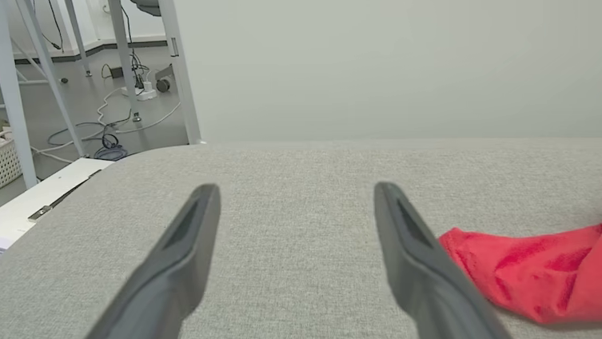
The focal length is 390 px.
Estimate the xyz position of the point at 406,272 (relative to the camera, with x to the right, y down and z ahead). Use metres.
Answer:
(0.022, 0.022, 0.083)

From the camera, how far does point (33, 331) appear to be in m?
0.263

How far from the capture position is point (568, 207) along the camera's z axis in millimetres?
335

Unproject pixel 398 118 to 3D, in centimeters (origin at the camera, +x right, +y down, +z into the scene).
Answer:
(17.9, -9.4, 72.8)

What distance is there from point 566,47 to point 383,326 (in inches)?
23.88

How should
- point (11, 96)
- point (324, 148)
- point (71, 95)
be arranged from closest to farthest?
point (324, 148)
point (11, 96)
point (71, 95)

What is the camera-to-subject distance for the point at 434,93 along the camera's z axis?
2.282ft

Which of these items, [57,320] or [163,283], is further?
[57,320]

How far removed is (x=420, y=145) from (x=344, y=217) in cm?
18.3

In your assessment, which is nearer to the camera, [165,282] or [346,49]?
[165,282]

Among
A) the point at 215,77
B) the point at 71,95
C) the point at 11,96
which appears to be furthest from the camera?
the point at 71,95

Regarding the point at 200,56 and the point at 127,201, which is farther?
the point at 200,56

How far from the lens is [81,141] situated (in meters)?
1.341

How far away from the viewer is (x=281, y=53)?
2.282 ft

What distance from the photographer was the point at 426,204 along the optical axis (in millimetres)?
350

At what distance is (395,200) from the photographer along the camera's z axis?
0.099 m

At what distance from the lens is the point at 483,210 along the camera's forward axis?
33.7 centimetres

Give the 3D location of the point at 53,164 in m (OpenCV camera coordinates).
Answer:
(-0.887, -0.019, 1.337)

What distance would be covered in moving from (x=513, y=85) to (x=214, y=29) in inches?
20.61

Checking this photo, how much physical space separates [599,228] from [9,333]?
0.442 meters

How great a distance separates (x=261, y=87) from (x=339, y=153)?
335 mm

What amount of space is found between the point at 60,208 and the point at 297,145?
0.289 meters

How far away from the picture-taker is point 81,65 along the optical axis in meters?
2.533
